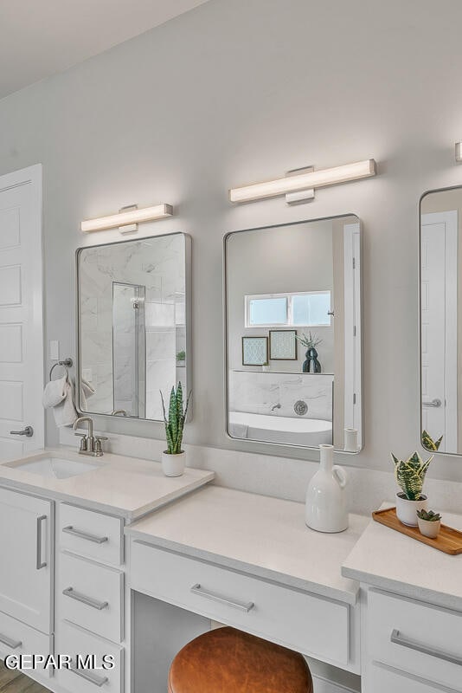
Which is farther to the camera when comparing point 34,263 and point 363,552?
point 34,263

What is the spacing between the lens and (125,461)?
80.3 inches

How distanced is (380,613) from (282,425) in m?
0.74

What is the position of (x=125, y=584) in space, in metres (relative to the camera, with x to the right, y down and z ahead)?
(-0.35, 0.77, 1.44)

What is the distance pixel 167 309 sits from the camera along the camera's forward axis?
1978 mm

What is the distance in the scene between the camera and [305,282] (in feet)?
5.29

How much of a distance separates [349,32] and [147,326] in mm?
1379

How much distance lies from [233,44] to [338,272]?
1.07 m

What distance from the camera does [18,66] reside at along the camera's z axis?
2.34 meters

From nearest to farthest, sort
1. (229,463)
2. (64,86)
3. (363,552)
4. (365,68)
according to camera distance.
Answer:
1. (363,552)
2. (365,68)
3. (229,463)
4. (64,86)

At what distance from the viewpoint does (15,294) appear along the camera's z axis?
2646mm

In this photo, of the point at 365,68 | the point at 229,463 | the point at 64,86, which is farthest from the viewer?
the point at 64,86

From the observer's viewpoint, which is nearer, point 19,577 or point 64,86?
point 19,577

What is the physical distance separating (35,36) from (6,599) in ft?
8.27

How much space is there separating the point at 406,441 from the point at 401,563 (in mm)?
490

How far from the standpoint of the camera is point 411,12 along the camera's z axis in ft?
4.75

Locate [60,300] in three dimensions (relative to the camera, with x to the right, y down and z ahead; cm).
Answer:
(-93, -25, 242)

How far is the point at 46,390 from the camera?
2.29 m

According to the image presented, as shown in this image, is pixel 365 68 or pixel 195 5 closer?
pixel 365 68

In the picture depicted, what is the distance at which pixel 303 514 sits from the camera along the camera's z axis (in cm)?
152

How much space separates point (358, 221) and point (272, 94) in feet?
2.13

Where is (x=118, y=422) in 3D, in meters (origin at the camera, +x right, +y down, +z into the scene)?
(-0.56, 0.38, 2.19)

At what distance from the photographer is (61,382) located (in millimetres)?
2293
